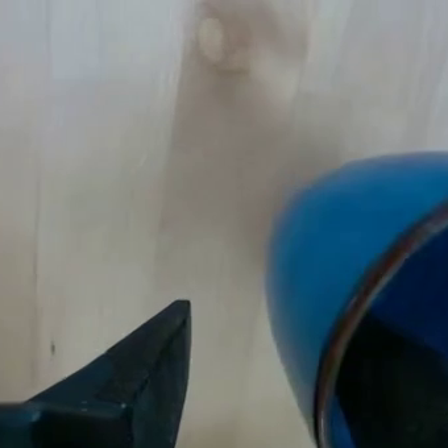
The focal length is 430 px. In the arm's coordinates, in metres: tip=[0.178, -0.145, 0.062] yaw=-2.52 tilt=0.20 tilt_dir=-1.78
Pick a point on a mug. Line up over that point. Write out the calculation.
Mug: pixel (392, 388)
Where the gripper would land: (218, 252)
Gap right in the image ≈ 0.015 m
Gap up in the image ≈ 0.002 m
Image right, in the arm's axes = (cos(yaw), sin(yaw)) = (cos(-2.52), sin(-2.52)) = (-0.813, -0.582)
Image up, in the arm's axes = (-sin(yaw), cos(yaw)) = (0.582, -0.813)
Move = gap right × image right + gap up × image up = 0.015 × (-0.813, -0.582) + 0.002 × (0.582, -0.813) = (-0.011, -0.010) m
Target = tip + move = (0.178, -0.145) + (-0.011, -0.010) = (0.167, -0.155) m
Length of the move = √((-0.011)² + (-0.010)²) = 0.015 m
Already lined up (within 0.02 m)? 0.015 < 0.02, so yes
